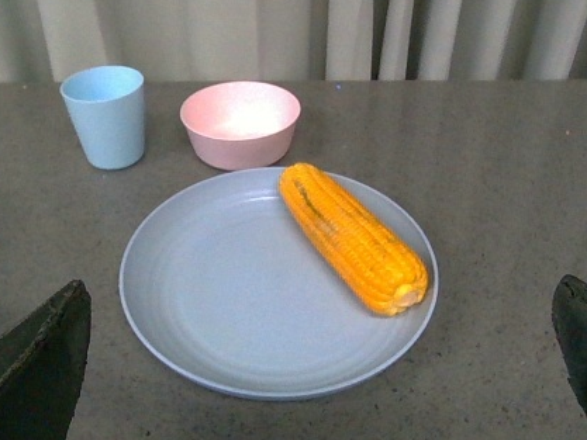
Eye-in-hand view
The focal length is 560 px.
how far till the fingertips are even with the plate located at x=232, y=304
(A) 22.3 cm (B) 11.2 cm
(A) 22.3 cm
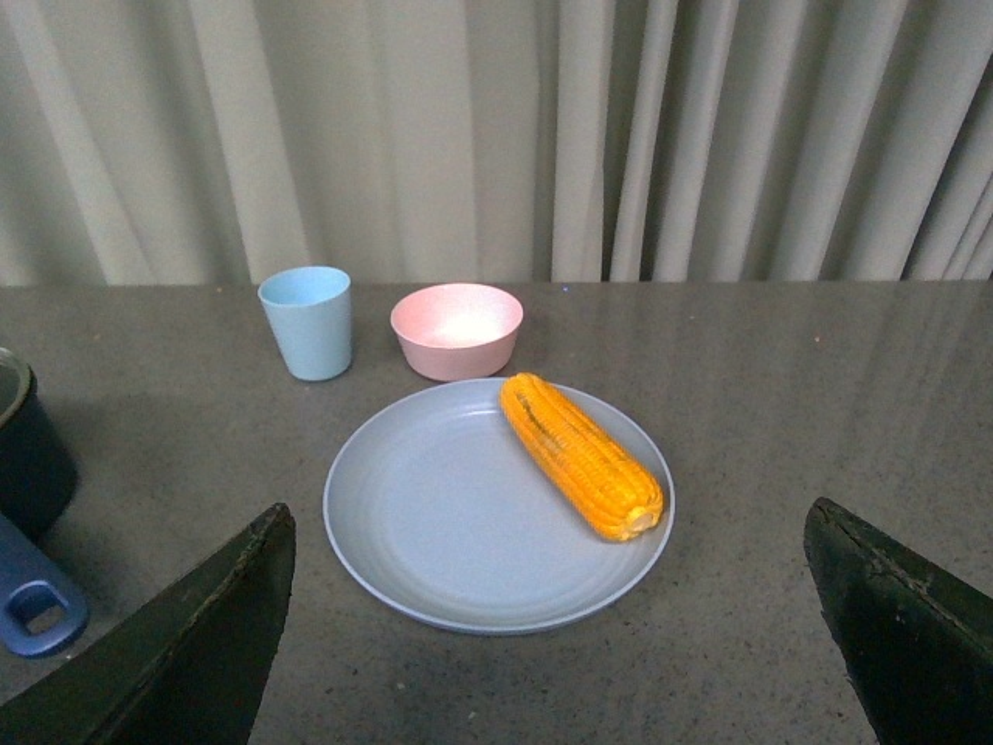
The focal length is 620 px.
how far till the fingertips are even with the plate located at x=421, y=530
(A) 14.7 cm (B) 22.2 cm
(B) 22.2 cm
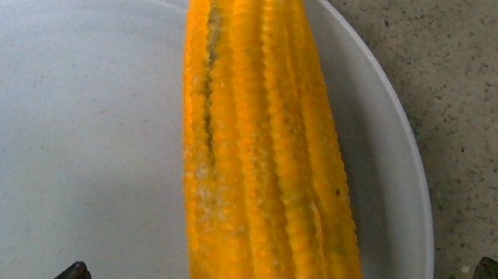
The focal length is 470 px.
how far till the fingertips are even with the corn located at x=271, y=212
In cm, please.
2.1 cm.
